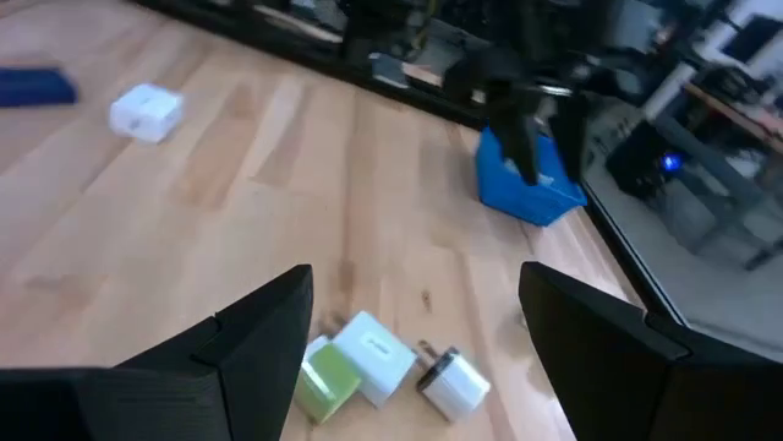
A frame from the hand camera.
To point the jaws dead-on at the white plug at (x=144, y=114), how much should they move horizontally and vertically in the gripper's frame?
left: 21 centimeters / up: 2 centimeters
Tell me how far the end effector's fingertips are from the green charger at (x=330, y=380).
13 centimeters
Camera view: the white charger at (x=382, y=357) left or right of the gripper?
left
Report the distance the white charger at (x=382, y=357) lies ahead of the fingertips along the gripper's heading.
10 centimeters
Quick check: fingertips to the white plug at (x=144, y=114), along the approach axis, how far?
23 centimeters
